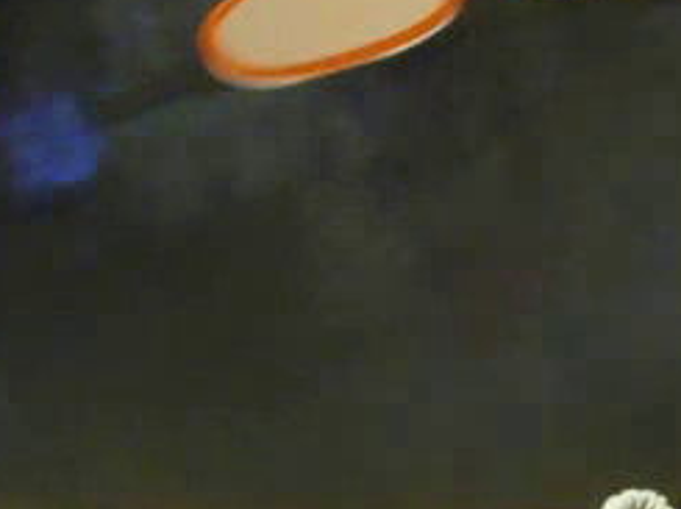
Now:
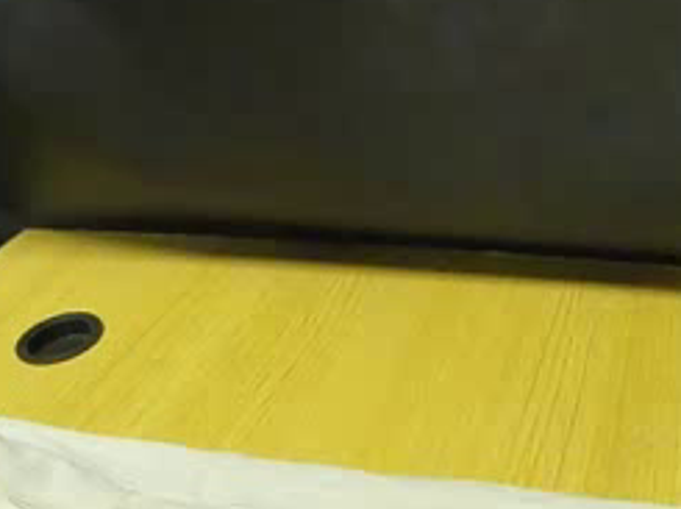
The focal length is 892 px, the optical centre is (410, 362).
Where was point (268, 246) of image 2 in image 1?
out of view
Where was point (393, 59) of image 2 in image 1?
[268, 391]
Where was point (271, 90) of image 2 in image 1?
[169, 428]
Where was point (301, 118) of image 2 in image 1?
[202, 449]
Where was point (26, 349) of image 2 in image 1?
out of view
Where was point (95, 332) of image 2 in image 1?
out of view
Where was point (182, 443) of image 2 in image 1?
out of view
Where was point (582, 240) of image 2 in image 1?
out of view
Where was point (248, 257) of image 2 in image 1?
out of view
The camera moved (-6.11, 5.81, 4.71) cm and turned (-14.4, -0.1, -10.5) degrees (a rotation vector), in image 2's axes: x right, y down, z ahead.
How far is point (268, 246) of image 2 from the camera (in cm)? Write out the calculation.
Match in image 1: out of view, so can't triangulate
Depth by eye ≈ 59.0 cm
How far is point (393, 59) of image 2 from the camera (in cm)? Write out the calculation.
Match in image 1: (268, 391)
Lens distortion: too large to triangulate
Depth by eye ≈ 44.2 cm
